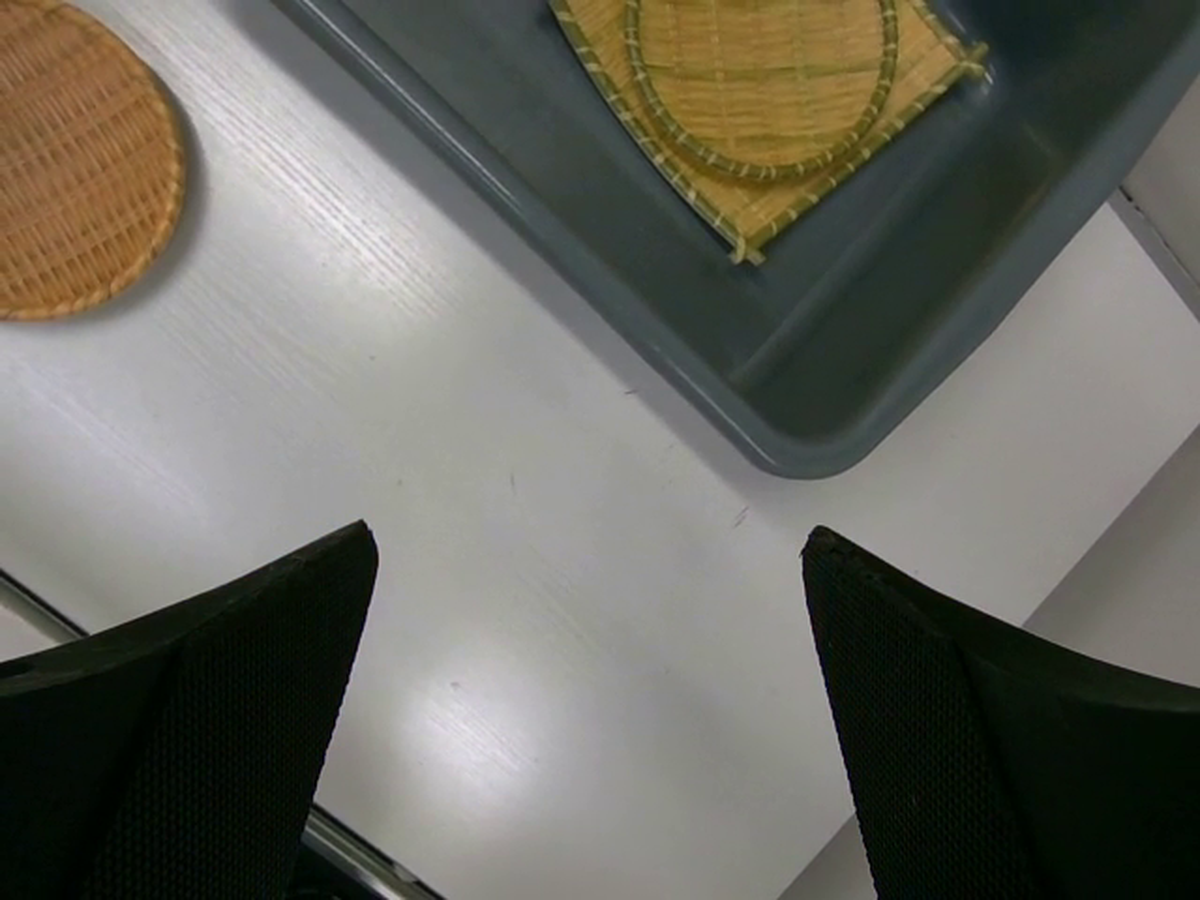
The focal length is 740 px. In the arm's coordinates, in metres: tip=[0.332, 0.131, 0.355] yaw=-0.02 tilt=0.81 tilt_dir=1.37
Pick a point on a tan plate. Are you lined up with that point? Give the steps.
Tan plate: pixel (89, 130)
Spot straight below the gripper: (514, 433)
Error right in the image ≈ -0.242 m
Error up in the image ≈ 0.177 m
Image right, in the arm's axes = (cos(yaw), sin(yaw)) = (cos(-0.02), sin(-0.02)) = (1.000, -0.020)
Image up, in the arm's axes = (-sin(yaw), cos(yaw)) = (0.020, 1.000)
Move = error right × image right + error up × image up = -0.242 × (1.000, -0.020) + 0.177 × (0.020, 1.000) = (-0.238, 0.182) m
Target = tip + move = (0.332, 0.131) + (-0.238, 0.182) = (0.094, 0.313) m
Length of the move = √((-0.238)² + 0.182²) = 0.300 m
Lined up (within 0.02 m)? 0.300 ≥ 0.02, so no
